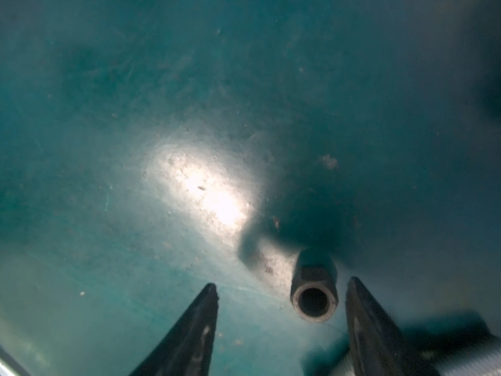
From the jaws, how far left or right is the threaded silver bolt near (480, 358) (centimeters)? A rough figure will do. right 9 cm
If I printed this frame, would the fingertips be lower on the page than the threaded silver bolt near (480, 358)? no
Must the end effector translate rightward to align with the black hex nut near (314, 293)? yes
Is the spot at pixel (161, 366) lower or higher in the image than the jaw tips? lower
